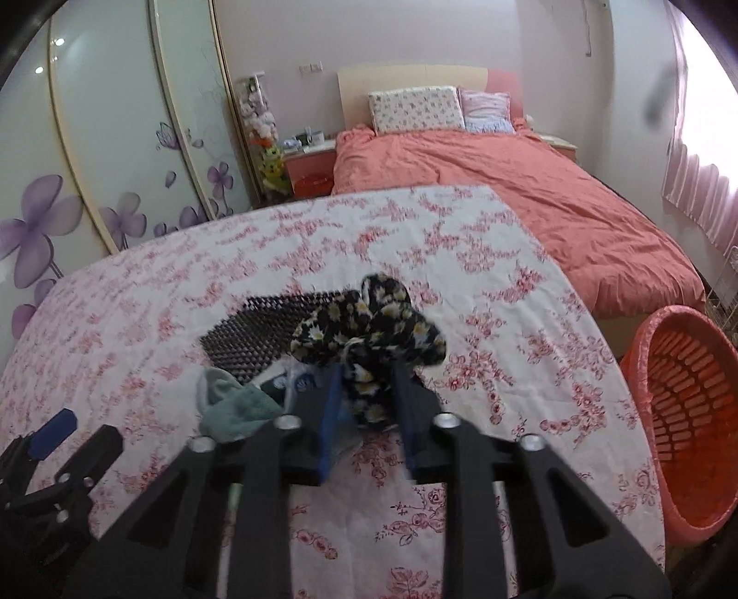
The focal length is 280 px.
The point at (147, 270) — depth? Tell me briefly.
I'd say 34.8 cm.
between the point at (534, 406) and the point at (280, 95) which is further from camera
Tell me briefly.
The point at (280, 95) is farther.
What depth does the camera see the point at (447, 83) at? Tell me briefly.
163.9 cm.
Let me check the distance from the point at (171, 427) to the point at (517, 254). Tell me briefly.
It's about 35.5 cm.
